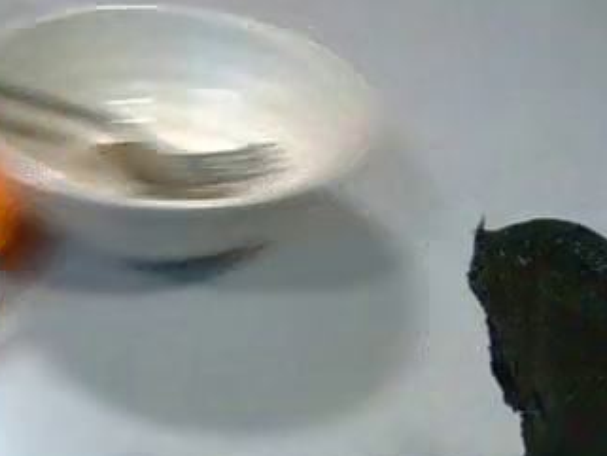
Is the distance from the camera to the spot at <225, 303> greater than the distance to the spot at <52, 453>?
Yes.
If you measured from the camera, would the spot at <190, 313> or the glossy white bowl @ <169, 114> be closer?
The spot at <190, 313>.
